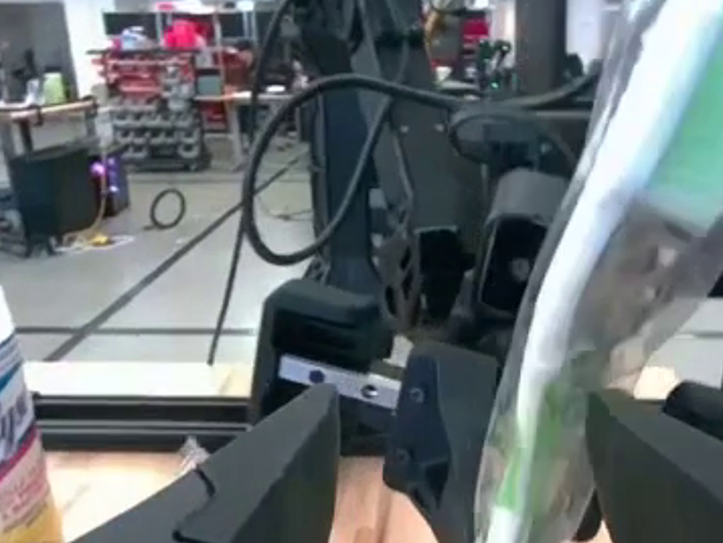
[request] Does the spot at pixel (373,345) appear closer to the camera than the spot at pixel (169,448) in this picture? (Y/N)
[reply] Y
[request] What is the distance between the camera and the spot at pixel (693,436), in cm?
[reply] around 8.2 cm
[request] Depth to the spot at pixel (231,456), please. Answer in cm.
[reply] around 7.8 cm
[request] I'd like the distance from the camera to the spot at pixel (395,434). Answer in cm.
[reply] around 23.6 cm
[request] What's the depth of the spot at pixel (156,442) in this frame, in cm?
[reply] around 70.5 cm
[request] what is distance of the spot at pixel (373,404) to the camera
Answer in cm.
[reply] around 25.2 cm
[request] Between the spot at pixel (395,434) and the spot at pixel (693,436), how far is it, in cm?
[reply] around 16.2 cm
